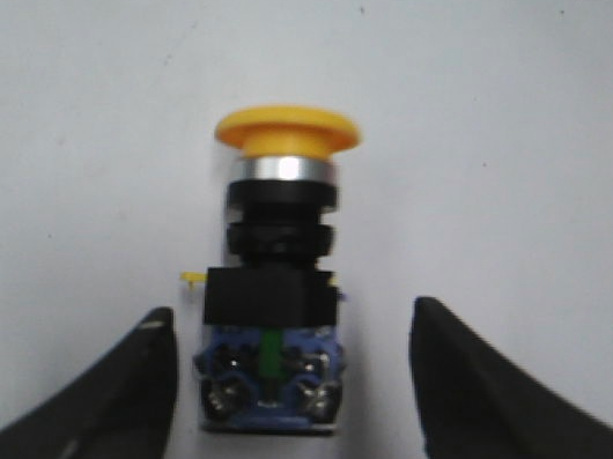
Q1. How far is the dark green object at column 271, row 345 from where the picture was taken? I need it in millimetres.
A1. 127 mm.

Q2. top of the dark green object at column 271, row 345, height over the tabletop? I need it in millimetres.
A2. 41 mm.

